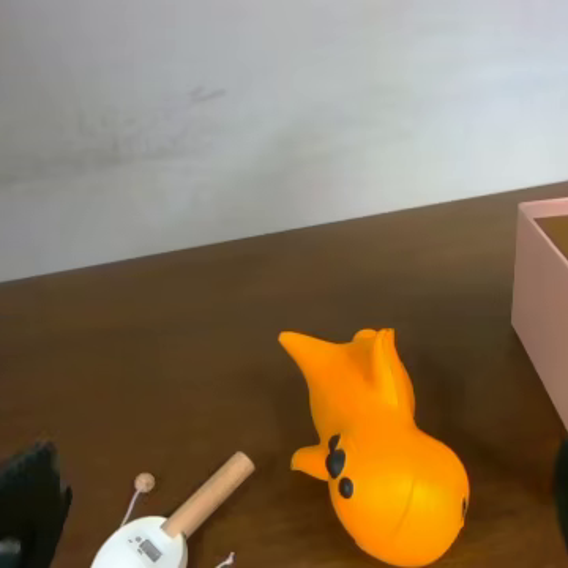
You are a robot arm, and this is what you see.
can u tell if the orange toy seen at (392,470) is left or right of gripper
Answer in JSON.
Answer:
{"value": "right"}
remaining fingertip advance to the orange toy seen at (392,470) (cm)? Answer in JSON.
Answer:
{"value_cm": 9.4}
